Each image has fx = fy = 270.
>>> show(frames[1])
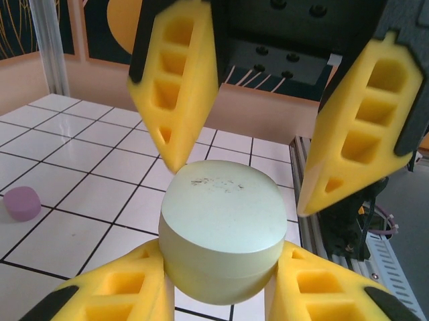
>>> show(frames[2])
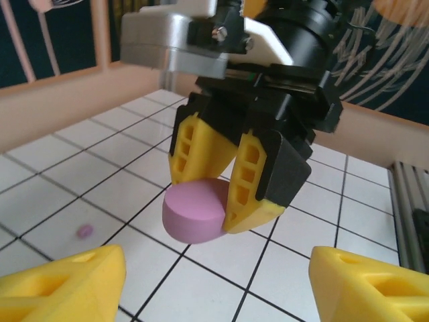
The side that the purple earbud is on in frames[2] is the left.
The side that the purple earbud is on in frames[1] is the left.
